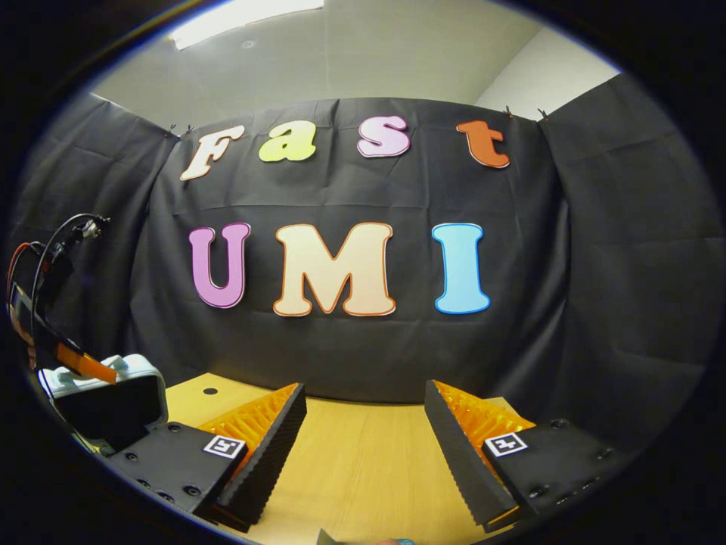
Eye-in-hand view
(1) What's the depth to point [330, 461], in cm? No need to be exact.
Solution: 39
(2) What is the depth value of point [364, 312], in cm? No need to be exact.
Solution: 69
(3) Judge whether point [494, 212] lies more than 100 cm away from the camera. True or false?
Solution: False.
(4) Please compute the straight-line distance between point [202, 390] and point [494, 379]. Report lengths in cm. No need to be exact.
Solution: 102
(5) Distance from point [494, 212] to point [244, 319], in cm? No need to be exact.
Solution: 92
